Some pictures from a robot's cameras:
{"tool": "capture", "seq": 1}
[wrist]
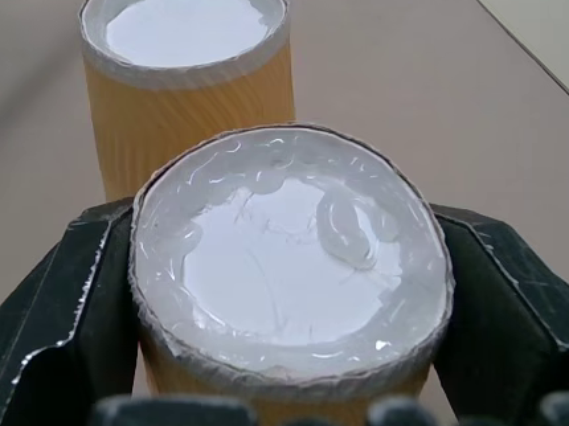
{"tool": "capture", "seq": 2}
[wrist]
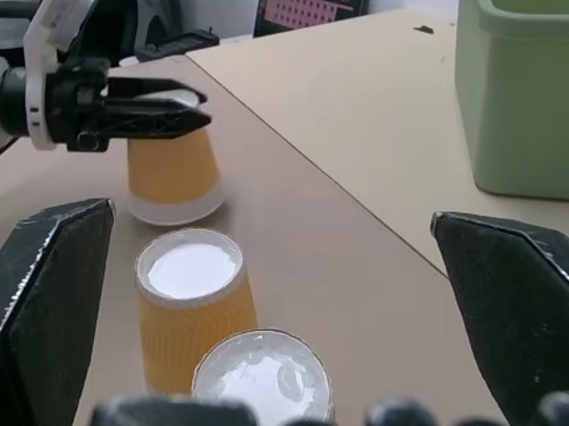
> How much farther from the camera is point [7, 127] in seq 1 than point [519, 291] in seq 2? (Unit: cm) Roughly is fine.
14 cm.
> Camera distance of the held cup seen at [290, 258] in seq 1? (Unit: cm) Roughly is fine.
Around 8 cm.
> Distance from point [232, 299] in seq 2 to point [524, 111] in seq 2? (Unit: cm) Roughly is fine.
Around 26 cm.
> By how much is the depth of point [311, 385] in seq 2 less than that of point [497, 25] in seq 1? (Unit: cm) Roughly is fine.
8 cm.
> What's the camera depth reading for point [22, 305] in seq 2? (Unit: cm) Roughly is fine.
Around 6 cm.
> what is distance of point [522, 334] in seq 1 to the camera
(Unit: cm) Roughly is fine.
Around 7 cm.
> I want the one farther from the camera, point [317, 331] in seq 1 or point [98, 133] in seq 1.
Point [98, 133] in seq 1.
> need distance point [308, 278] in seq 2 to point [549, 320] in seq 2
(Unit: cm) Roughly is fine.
Around 29 cm.
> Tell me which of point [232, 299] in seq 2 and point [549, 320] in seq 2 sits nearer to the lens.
Point [549, 320] in seq 2.
